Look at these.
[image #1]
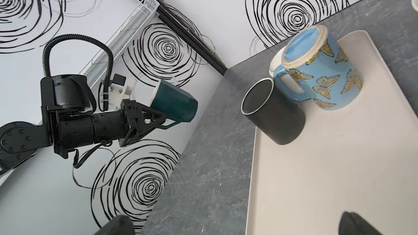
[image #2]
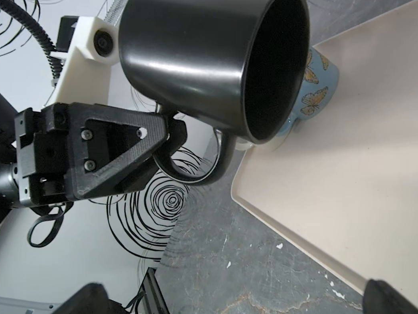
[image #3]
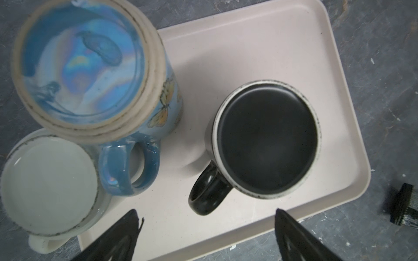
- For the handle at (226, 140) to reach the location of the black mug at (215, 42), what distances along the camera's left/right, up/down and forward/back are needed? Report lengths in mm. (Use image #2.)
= left: 4; up: 47; back: 28
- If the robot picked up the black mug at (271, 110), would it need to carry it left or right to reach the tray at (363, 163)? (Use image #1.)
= right
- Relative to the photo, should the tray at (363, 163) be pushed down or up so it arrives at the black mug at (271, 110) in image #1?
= up
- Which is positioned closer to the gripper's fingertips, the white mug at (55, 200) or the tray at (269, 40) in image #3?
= white mug
